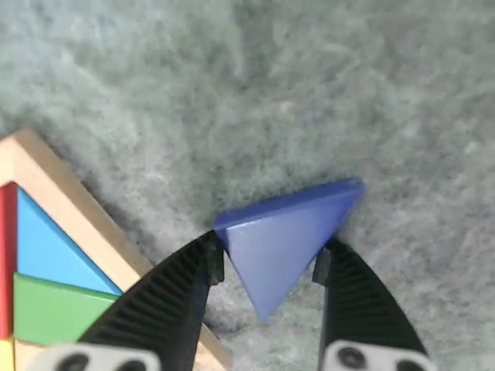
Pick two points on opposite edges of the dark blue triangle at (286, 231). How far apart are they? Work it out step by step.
Actual span ≈ 2.6 cm
Edges: (251, 205), (317, 255)
Apparent span = √((317 − 251)² + (255 − 205)²) = 83 px
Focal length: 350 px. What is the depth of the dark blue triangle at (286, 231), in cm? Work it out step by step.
Distance = focal length × actual span / apparent span = 350 × 2.6 / 83 = 11.0 cm
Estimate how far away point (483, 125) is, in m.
0.097
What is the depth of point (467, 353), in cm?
15.4
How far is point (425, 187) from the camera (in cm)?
10.9
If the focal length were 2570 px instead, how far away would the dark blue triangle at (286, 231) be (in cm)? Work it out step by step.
Distance = focal length × actual span / apparent span = 2570 × 2.6 / 83 = 80.5 cm
